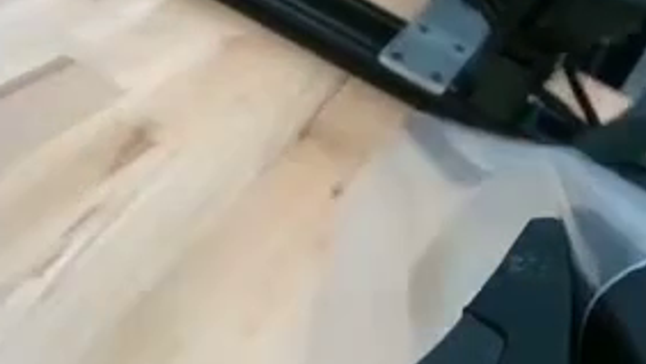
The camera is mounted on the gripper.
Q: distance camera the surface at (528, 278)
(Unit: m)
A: about 0.079 m
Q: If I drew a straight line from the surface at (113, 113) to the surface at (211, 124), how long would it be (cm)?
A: about 5.1 cm
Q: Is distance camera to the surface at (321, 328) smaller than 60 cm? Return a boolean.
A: true
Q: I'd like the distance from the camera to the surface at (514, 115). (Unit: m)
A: about 0.491 m
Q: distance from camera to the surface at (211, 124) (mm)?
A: about 441 mm
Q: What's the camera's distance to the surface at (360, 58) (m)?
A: about 0.515 m
